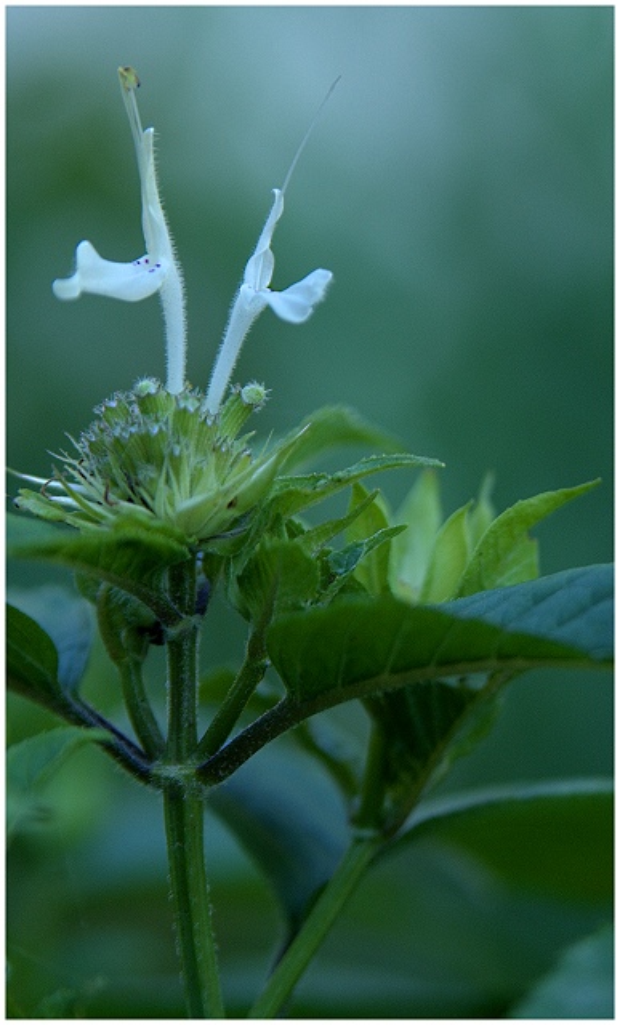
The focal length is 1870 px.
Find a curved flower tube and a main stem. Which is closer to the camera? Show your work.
Curved flower tube: pixel (144, 266), depth: about 18.0 cm
Main stem: pixel (188, 809), depth: about 15.8 cm
Compare the depths: 15.8 < 18.0
Answer: main stem
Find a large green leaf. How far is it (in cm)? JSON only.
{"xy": [425, 649], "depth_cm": 15.3}
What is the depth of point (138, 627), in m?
0.17
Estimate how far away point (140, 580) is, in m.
0.16
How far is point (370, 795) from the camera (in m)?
0.19
